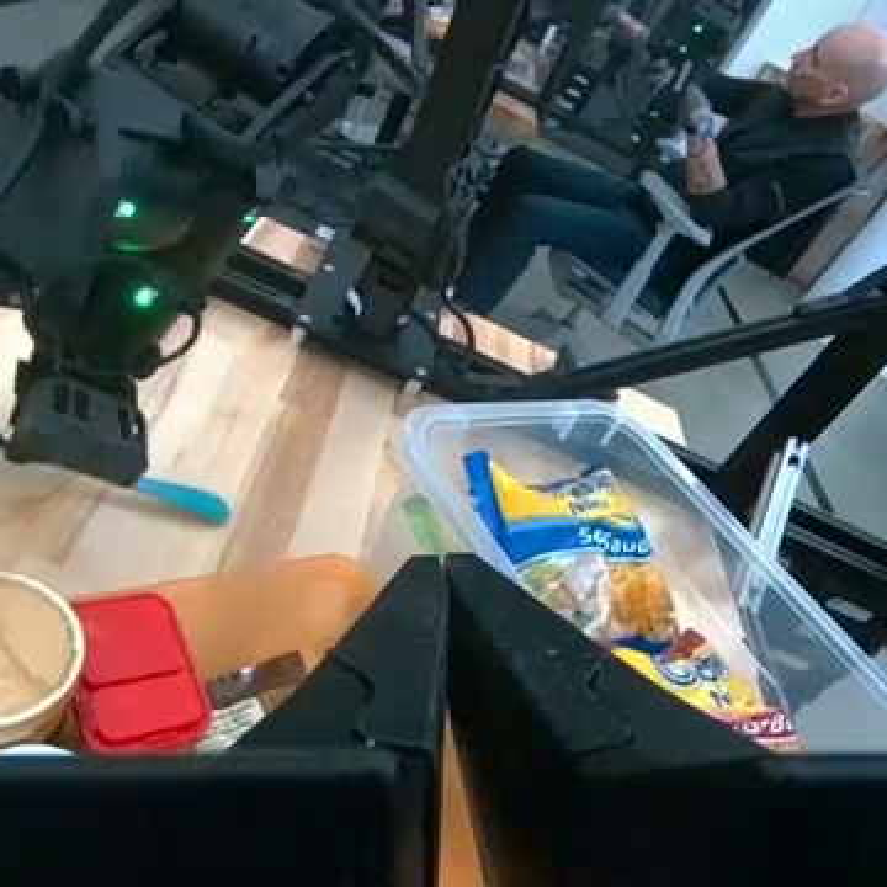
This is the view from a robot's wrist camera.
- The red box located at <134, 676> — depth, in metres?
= 0.299
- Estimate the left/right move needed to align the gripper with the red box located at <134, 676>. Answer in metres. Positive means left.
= +0.103
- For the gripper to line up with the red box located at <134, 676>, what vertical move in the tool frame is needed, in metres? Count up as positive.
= -0.127
